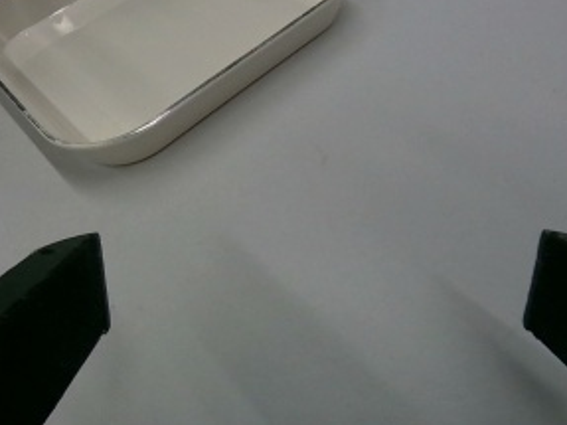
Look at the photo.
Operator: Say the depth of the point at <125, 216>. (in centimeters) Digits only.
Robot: 14.9
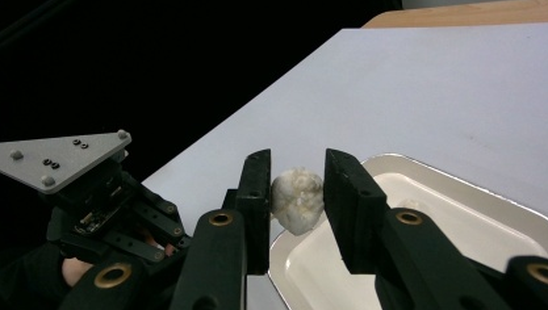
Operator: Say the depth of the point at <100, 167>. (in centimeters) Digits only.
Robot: 20.8
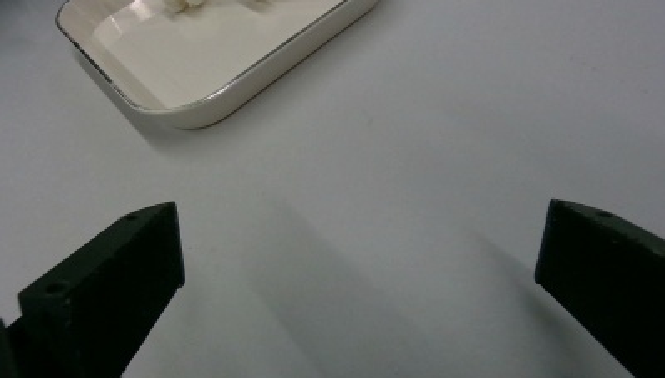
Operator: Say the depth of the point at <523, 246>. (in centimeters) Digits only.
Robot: 11.1
